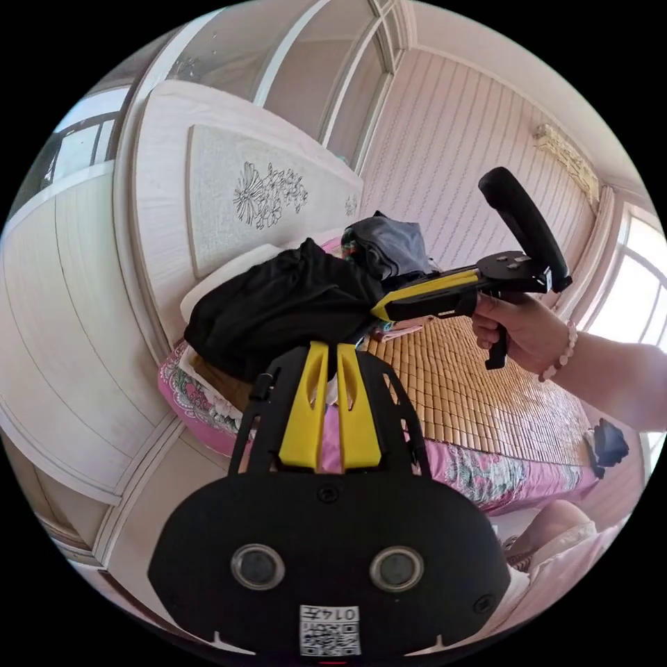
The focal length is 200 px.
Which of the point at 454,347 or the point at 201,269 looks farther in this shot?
the point at 454,347

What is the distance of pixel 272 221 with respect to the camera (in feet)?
2.45

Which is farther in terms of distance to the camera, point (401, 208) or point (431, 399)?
point (401, 208)

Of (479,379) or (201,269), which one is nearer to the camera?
(201,269)

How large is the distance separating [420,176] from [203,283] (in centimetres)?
273.2

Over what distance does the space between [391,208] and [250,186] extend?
84.91 inches

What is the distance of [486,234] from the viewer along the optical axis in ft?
6.18

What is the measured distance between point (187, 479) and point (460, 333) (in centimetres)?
168.6

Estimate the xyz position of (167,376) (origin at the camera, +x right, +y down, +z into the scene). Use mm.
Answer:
(-504, 109, 443)

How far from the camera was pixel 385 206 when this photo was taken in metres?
2.09

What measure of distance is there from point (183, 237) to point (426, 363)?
35.50 inches

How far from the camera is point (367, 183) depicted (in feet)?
6.58

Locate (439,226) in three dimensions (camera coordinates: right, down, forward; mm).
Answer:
(1286, -1420, 2014)

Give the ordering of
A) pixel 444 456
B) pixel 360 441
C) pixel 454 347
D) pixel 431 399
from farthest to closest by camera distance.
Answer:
pixel 454 347
pixel 431 399
pixel 444 456
pixel 360 441

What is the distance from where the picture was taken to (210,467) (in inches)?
30.97

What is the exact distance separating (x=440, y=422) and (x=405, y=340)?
371 millimetres

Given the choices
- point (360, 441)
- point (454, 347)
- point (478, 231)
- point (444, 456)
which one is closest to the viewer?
point (360, 441)

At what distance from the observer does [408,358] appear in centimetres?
69.7

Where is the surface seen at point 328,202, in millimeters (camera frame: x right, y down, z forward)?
(-59, -1006, 1224)

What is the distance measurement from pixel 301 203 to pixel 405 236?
2.005 feet

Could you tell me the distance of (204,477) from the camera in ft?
2.41

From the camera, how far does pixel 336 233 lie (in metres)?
1.51

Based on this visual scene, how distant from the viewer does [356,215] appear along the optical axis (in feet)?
6.82
